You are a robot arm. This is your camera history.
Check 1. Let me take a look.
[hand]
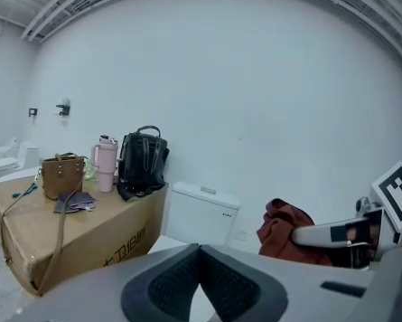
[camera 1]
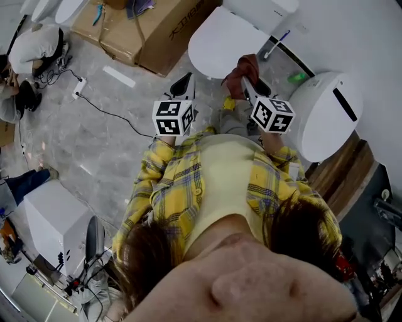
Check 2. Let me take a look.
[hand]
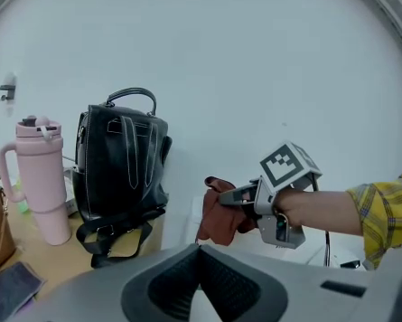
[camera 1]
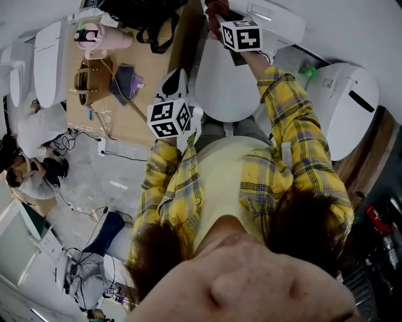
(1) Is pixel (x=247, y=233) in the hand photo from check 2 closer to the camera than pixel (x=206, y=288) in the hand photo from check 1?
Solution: no
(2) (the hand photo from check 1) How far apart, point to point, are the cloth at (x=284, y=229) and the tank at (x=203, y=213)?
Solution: ~21.0 in
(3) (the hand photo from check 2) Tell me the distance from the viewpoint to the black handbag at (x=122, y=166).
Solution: ~11.0 in
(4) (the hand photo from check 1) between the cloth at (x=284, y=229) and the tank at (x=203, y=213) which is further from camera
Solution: the tank
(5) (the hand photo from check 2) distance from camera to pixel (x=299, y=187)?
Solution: ~7.7 in
